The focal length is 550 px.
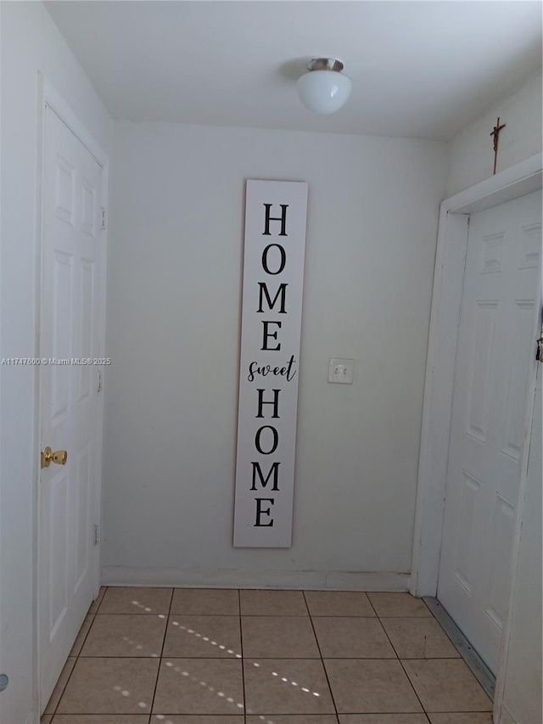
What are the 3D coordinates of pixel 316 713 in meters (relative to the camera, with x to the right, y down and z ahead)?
(0.17, 1.28, 2.02)

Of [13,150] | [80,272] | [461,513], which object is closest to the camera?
[13,150]

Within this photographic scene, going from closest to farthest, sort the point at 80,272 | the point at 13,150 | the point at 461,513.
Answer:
1. the point at 13,150
2. the point at 80,272
3. the point at 461,513

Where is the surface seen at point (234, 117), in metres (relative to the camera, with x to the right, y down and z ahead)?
(-0.17, -1.12, 2.54)

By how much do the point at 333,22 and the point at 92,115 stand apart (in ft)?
3.64

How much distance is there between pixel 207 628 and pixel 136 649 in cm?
33

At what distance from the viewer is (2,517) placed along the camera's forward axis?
1517mm

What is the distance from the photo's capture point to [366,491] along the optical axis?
290 centimetres

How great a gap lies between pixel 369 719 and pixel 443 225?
7.03 feet

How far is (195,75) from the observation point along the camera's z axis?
82.4 inches

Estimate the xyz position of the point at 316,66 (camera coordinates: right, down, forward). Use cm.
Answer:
(16, -104, 194)

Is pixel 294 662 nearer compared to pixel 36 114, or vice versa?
pixel 36 114

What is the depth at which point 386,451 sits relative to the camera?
9.46ft

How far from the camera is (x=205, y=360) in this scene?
2779 mm

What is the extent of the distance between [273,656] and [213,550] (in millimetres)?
681

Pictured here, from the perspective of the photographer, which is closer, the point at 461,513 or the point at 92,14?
the point at 92,14

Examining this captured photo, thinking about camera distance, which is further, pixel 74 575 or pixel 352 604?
pixel 352 604

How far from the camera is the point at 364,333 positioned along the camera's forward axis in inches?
111

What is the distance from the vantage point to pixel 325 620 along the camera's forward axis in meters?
2.64

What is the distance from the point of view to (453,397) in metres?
2.76

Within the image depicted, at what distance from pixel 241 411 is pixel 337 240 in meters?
0.98

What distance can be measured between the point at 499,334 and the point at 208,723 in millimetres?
1858

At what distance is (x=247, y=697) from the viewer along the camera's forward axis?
208cm
